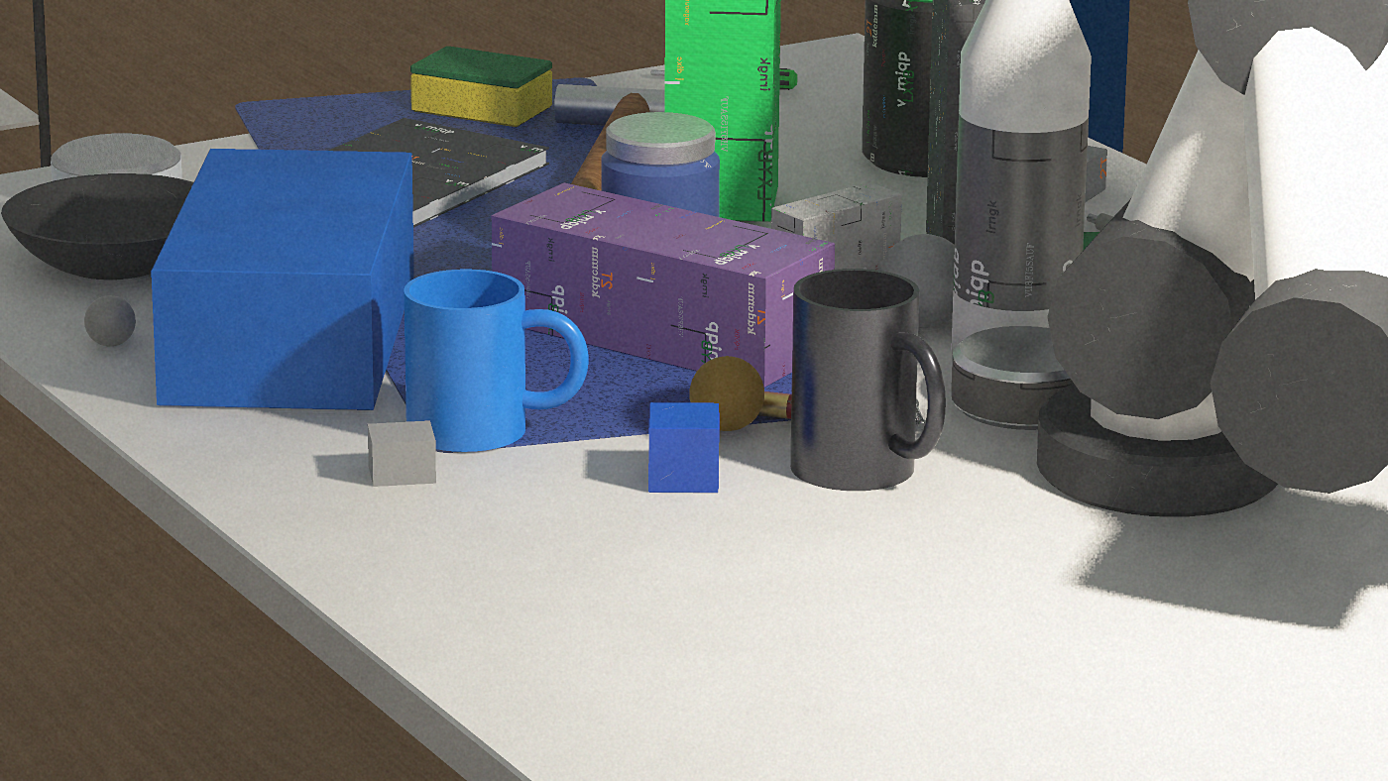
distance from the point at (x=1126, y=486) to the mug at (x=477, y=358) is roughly 0.37 m
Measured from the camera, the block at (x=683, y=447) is 2.31 m away.
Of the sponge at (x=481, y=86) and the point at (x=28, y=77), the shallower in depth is the sponge at (x=481, y=86).
